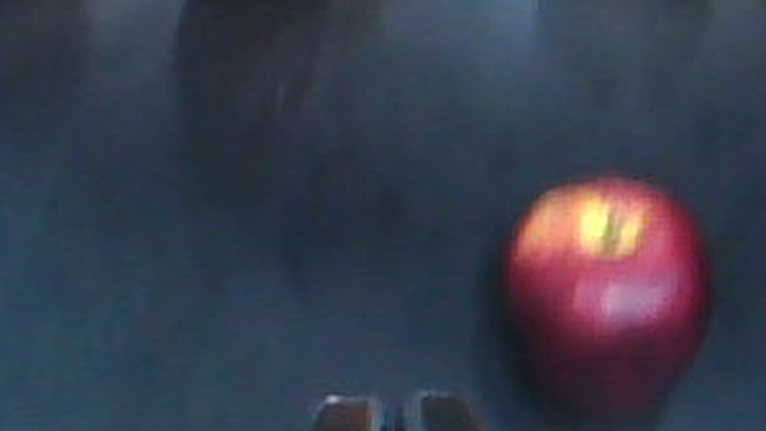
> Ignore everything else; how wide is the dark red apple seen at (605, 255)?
Looks like 6.7 cm.
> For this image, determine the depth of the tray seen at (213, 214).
53.8 cm or so.
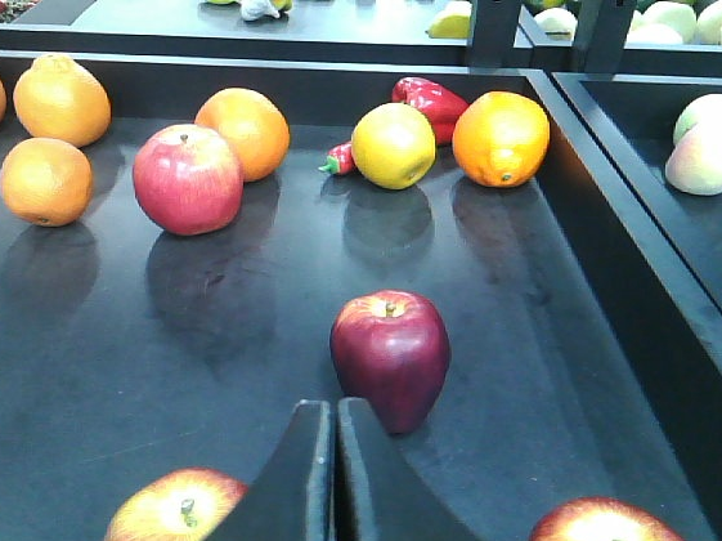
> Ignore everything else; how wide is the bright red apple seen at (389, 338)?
Looks like 7.1 cm.
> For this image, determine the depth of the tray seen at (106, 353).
46.2 cm or so.
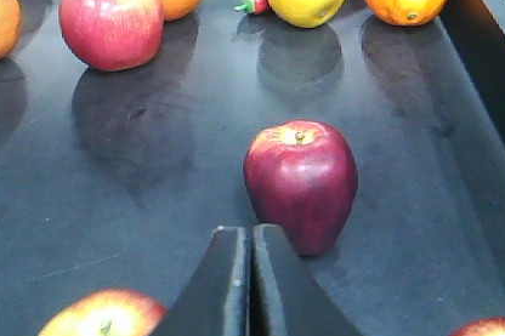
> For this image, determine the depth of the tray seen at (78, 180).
46.7 cm or so.
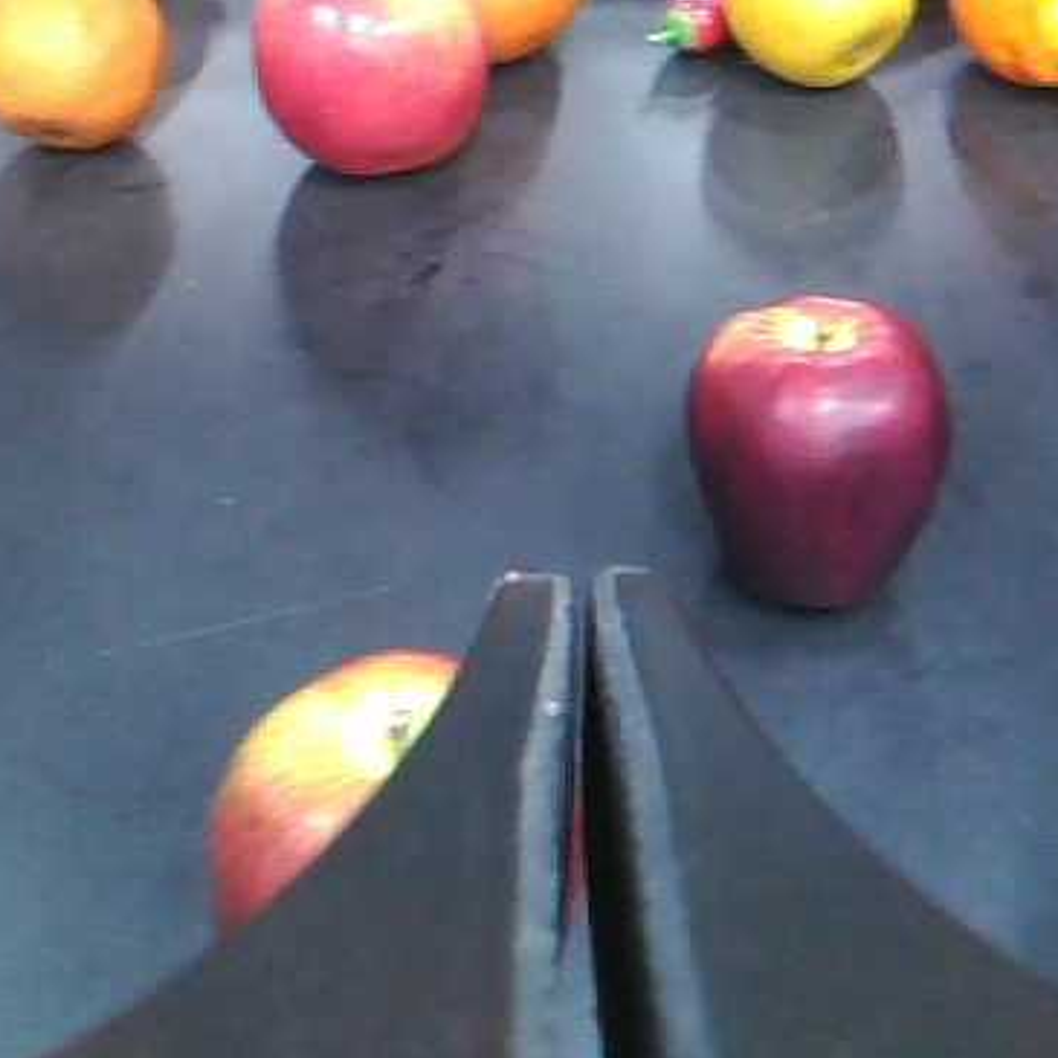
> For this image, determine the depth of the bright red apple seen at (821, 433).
37.7 cm or so.
